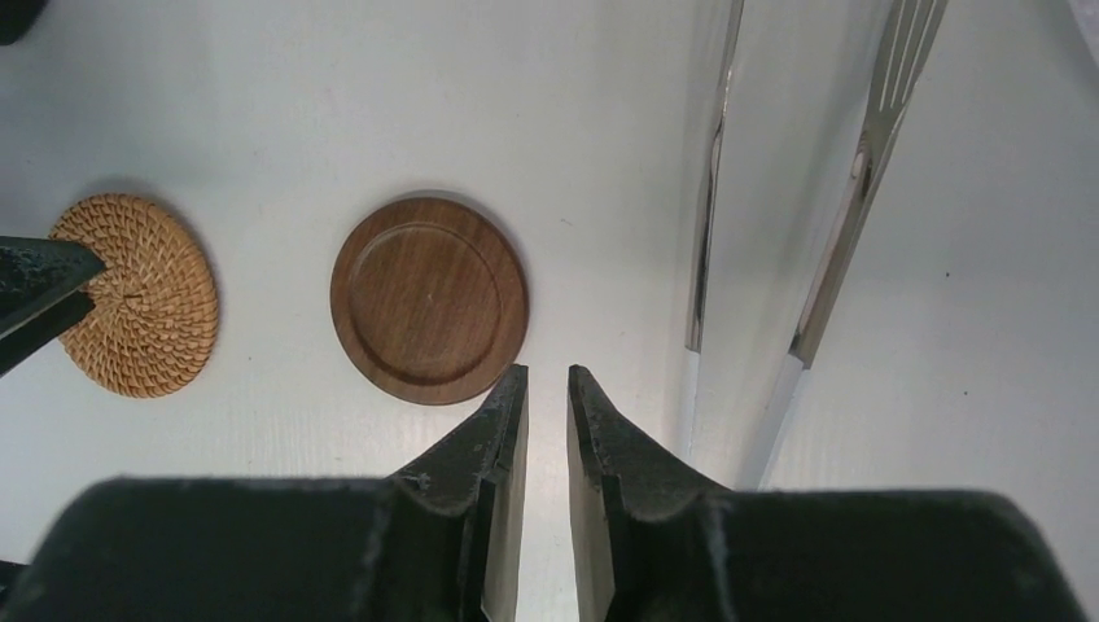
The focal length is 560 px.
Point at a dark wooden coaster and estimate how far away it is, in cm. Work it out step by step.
Pixel: (429, 284)
Edge pixels: (429, 198), (429, 403)
Span in pixels = 403 - 198 = 205 px
Physical span ~ 8.8 cm
Depth = focal length * physical span / span in pixels = 560 * 8.8 / 205 = 24.0 cm
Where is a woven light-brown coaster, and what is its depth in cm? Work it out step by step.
Pixel: (139, 344)
Edge pixels: (126, 196), (146, 397)
Span in pixels = sqrt((146 - 126)**2 + (397 - 196)**2) = 202 px
Physical span ~ 9.8 cm
Depth = focal length * physical span / span in pixels = 560 * 9.8 / 202 = 27.2 cm
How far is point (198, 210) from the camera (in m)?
0.26
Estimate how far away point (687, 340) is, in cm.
22.6
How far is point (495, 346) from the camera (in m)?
0.24
